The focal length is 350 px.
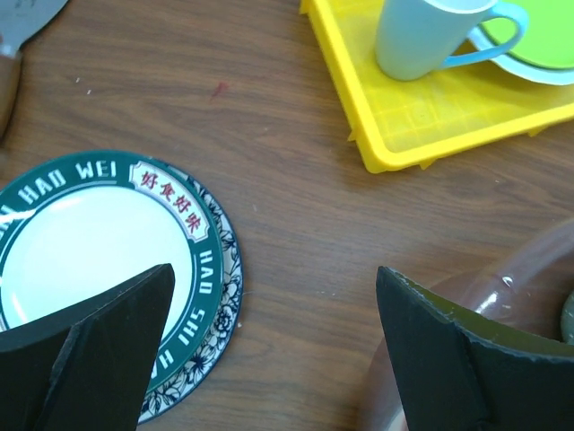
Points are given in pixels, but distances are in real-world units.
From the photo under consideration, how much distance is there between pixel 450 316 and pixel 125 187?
279 millimetres

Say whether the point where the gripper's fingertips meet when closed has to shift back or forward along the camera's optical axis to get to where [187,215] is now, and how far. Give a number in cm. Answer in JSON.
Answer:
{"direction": "forward", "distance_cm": 14.1}

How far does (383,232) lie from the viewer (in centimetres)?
32.5

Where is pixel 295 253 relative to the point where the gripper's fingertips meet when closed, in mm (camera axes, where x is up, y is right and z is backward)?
(-7, 11, -165)

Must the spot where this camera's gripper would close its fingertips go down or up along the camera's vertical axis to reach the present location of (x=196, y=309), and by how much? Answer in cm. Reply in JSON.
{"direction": "down", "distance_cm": 4.6}

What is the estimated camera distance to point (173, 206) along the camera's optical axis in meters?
0.29

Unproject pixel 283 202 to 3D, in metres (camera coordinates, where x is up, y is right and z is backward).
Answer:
(0.015, -0.008, -0.322)

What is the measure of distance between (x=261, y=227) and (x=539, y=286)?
263 mm

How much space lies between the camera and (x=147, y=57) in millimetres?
343

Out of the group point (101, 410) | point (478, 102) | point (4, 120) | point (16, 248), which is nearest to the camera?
point (101, 410)

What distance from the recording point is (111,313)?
9.8 centimetres

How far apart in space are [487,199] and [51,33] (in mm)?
459

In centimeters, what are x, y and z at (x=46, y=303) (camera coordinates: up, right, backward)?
(-6.8, -19.8, -27.8)

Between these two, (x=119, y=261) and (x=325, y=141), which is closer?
(x=119, y=261)

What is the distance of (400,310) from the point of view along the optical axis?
11.7 centimetres

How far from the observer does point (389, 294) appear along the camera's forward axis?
13.0 centimetres

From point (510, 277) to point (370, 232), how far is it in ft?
0.55

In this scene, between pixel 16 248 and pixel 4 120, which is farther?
pixel 4 120

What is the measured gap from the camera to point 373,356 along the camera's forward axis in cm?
29.8

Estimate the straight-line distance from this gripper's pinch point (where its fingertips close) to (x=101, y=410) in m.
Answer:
0.07

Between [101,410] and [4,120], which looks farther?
[4,120]

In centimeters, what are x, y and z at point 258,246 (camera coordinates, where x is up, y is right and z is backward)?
(-2.5, -3.0, -31.2)

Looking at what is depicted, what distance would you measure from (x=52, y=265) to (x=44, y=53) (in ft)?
0.69

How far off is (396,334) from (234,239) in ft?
0.61

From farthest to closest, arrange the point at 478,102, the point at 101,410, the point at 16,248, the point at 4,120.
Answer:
the point at 478,102 → the point at 4,120 → the point at 16,248 → the point at 101,410

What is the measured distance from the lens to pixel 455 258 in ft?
1.07

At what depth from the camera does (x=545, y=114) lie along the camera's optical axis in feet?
0.97
